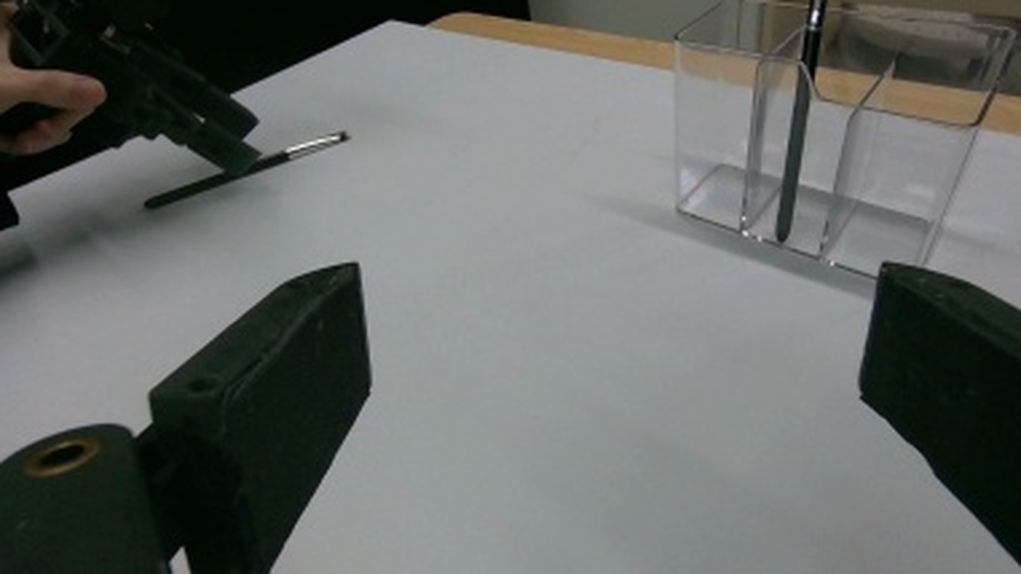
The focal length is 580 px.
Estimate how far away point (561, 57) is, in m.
0.524
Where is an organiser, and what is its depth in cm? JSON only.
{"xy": [899, 89], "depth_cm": 27.5}
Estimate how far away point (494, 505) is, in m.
0.214
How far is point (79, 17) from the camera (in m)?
0.322
